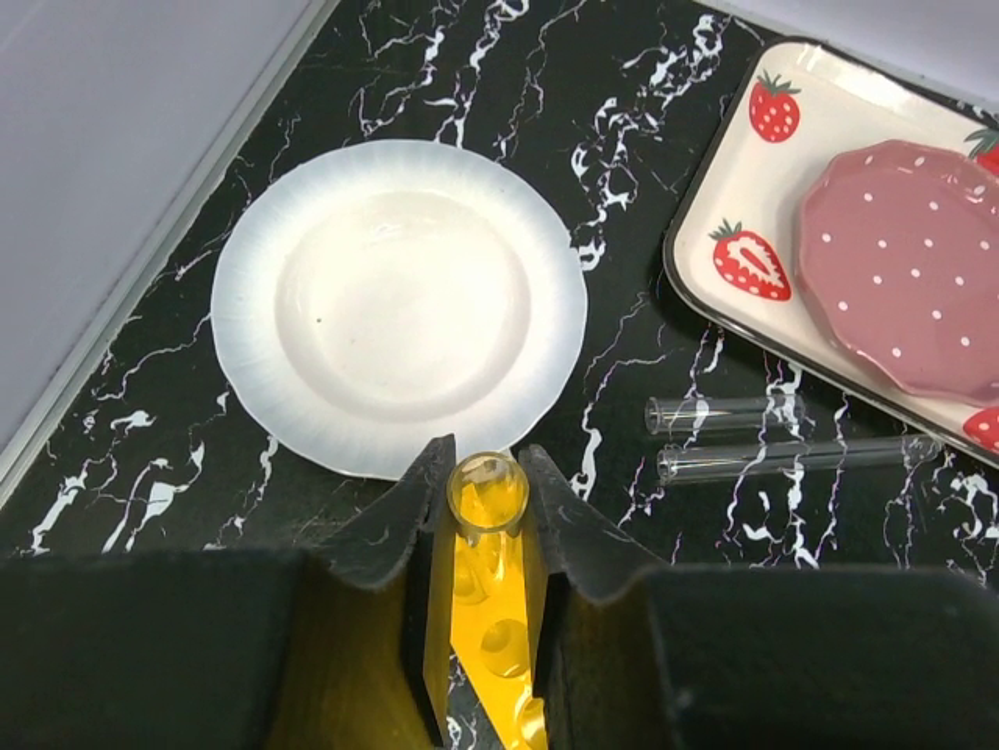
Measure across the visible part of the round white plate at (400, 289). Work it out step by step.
Actual span ≈ 20.7 cm
Opposite edges: (217, 355), (577, 256)
Apparent span = sqrt((577 - 217)^2 + (355 - 256)^2) = 373 px
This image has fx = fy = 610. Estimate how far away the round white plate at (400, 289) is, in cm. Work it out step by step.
Distance from the camera = focal length * actual span / apparent span = 610 * 20.7 / 373 = 33.9 cm
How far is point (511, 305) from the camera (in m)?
0.36
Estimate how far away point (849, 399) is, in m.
0.39
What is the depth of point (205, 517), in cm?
33.1
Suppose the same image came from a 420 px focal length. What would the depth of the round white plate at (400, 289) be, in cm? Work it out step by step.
Distance from the camera = focal length * actual span / apparent span = 420 * 20.7 / 373 = 23.3 cm
